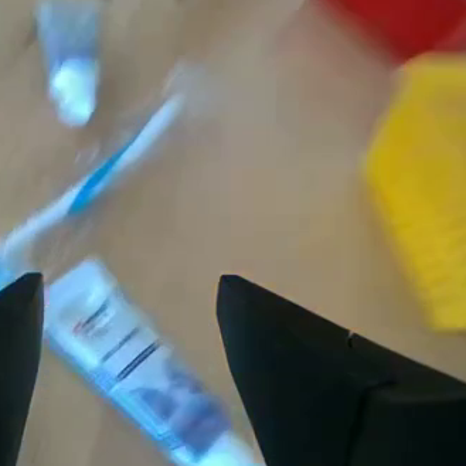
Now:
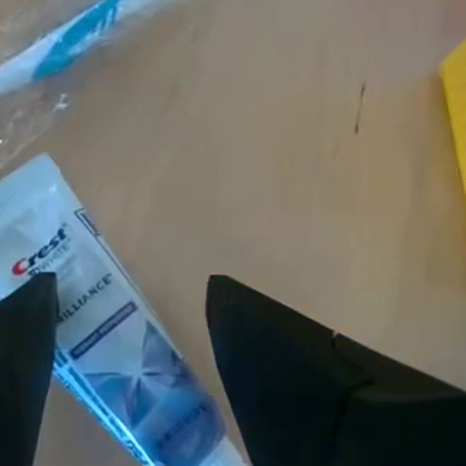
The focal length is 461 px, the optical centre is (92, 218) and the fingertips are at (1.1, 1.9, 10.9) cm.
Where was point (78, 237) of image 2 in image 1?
[117, 306]
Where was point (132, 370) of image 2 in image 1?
[161, 384]
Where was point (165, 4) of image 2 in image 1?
[149, 156]
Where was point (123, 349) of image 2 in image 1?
[154, 371]
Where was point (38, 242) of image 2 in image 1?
[89, 312]
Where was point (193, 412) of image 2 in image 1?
[207, 411]
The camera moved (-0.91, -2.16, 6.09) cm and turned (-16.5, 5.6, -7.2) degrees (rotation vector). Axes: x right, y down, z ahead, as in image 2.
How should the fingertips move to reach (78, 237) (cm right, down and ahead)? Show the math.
Same point in image 1: (117, 306)
Lens distortion: small
With the camera's turn undone = (117, 306) rotated by (16.5, -5.6, 7.2) degrees = (69, 172)
Shift in y = 172 - 237 = -65 px
Pixels from centre = 172 - 218 = -46 px
Depth = (focal length · move down - pixels from centre · move ahead) / shift = (461 · (-2.16) - (-46) · 6.09) / (-65) = (-995.76 - (-280.14)) / (-65) = -715.62 / (-65) = 11.0 cm
Right of the camera = (x - centre x) · depth / focal length = (78 - 92) · 11.0 / 461 = -0.3 cm
Down from the camera = (y - centre y) · depth / focal length = (237 - 218) · 11.0 / 461 = 0.5 cm
From the fingertips = (right, down, depth) - fingertips = (-0.3, 0.5, 11.0) - (1.1, 1.9, 10.9) = (-1.4, -1.4, 0.1) cm
Between the fingers? maybe
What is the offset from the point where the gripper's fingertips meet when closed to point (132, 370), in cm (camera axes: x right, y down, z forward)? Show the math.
Same point in image 1: (161, 384)
Lens distortion: small
With the camera's turn undone = (161, 384) rotated by (16.5, -5.6, 7.2) degrees = (101, 248)
Shift in y = 248 - 370 = -122 px
Pixels from centre = 248 - 218 = 30 px
Depth = (focal length · move down - pixels from centre · move ahead) / shift = (461 · (-2.16) - 30 · 6.09) / (-122) = (-995.76 - 182.7) / (-122) = -1178.46 / (-122) = 9.7 cm
Right of the camera = (x - centre x) · depth / focal length = (132 - 92) · 9.7 / 461 = 0.8 cm
Down from the camera = (y - centre y) · depth / focal length = (370 - 218) · 9.7 / 461 = 3.2 cm
From the fingertips = (right, down, depth) - fingertips = (0.8, 3.2, 9.7) - (1.1, 1.9, 10.9) = (-0.3, 1.3, -1.2) cm
Between the fingers? yes
